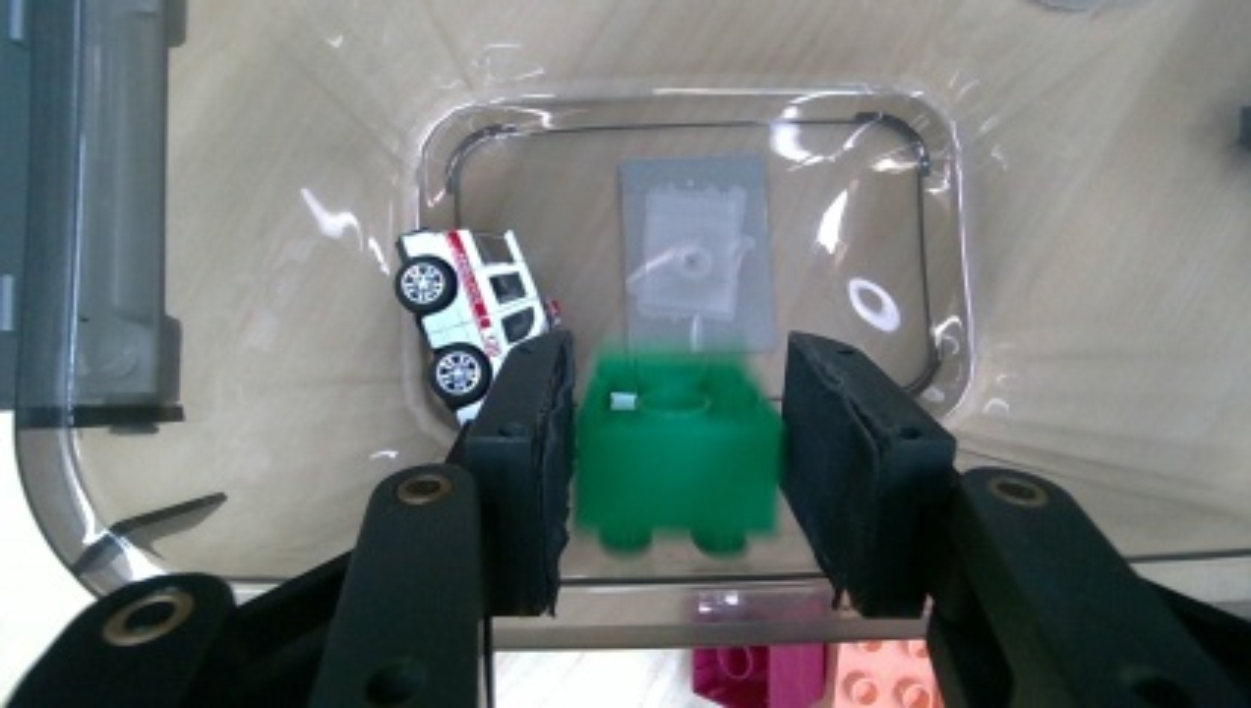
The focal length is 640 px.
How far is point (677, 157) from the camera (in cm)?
22.9
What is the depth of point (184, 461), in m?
0.225
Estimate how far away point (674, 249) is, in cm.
22.7
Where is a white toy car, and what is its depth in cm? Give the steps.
Location: (467, 287)
Edge pixels: (426, 331), (534, 291)
Size in pixels = √((534 - 426)² + (331 - 291)²) = 115 px
Actual size ≈ 3.4 cm
Distance = focal length · actual size / size in pixels = 640 · 3.4 / 115 = 18.9 cm
